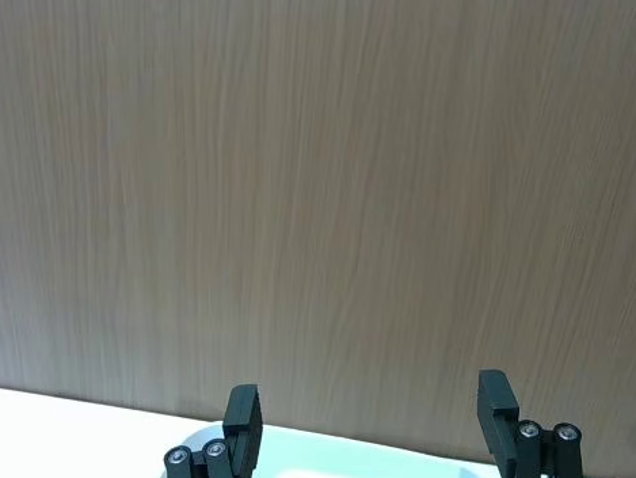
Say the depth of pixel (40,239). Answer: ~18 inches
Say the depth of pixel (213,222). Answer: ~16 inches
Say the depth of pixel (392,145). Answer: ~15 inches
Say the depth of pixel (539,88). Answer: ~13 inches
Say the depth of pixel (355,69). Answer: ~14 inches
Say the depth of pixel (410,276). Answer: ~16 inches
